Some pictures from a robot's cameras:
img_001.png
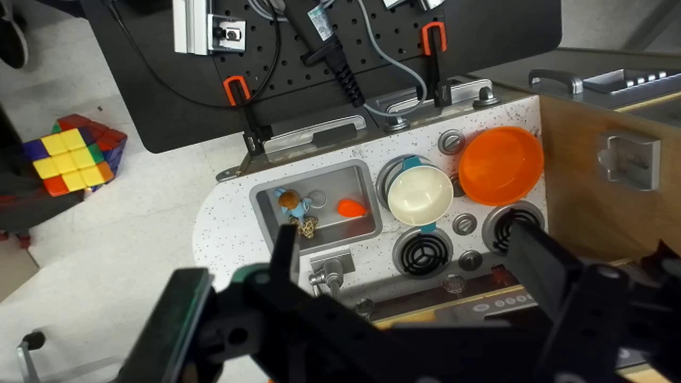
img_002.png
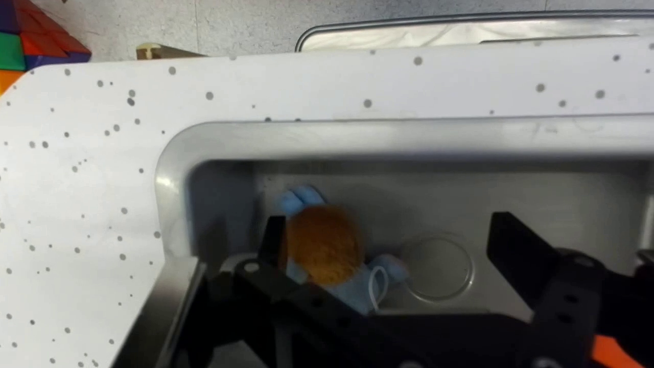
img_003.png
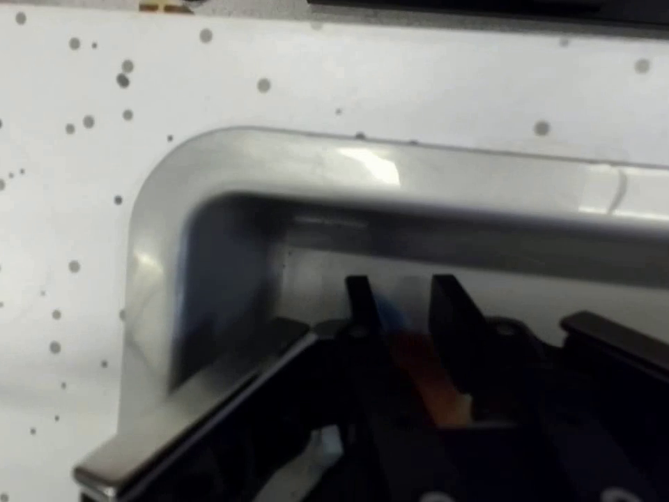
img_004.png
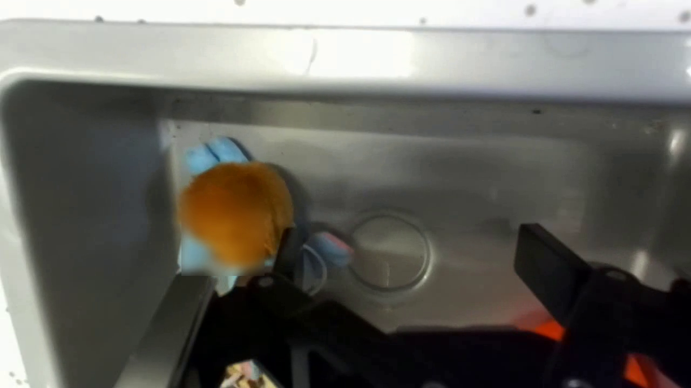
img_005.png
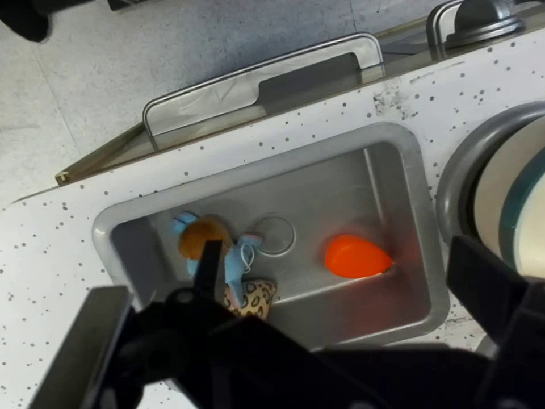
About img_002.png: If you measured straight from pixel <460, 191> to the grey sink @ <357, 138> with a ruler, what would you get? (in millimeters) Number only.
101
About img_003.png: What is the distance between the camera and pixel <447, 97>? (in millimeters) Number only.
112
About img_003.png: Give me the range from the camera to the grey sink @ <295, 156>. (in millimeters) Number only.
116
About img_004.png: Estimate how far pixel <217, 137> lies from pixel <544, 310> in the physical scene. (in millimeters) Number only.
171
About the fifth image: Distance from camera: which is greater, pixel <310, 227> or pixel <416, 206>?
pixel <310, 227>
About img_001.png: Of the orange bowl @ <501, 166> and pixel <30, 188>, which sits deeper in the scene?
pixel <30, 188>
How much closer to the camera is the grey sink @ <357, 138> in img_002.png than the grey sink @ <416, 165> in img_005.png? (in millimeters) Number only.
152
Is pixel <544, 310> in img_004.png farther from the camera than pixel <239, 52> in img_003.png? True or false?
true
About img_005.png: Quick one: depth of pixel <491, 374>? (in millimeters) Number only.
77
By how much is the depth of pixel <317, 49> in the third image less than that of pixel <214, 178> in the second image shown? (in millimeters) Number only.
66
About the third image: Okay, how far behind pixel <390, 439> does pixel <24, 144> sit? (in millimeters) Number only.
41
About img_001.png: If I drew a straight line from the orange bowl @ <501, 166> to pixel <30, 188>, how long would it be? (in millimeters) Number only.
1408
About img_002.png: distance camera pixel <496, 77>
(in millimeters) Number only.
129
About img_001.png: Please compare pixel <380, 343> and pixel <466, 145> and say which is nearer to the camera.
pixel <380, 343>
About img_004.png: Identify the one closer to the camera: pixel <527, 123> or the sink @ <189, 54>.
sink @ <189, 54>
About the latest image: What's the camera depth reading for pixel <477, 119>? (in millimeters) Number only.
290
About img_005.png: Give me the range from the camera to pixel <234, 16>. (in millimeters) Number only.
796
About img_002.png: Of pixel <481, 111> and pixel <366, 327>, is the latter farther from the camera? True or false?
false
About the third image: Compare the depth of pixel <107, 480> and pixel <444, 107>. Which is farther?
pixel <444, 107>
